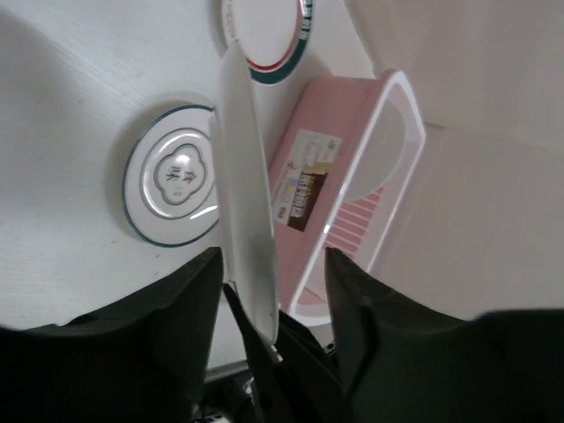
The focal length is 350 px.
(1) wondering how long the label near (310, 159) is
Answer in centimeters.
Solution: 14.8 cm
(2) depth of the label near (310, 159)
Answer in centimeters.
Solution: 52.2 cm
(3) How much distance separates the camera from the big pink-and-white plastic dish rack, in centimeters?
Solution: 47.7 cm
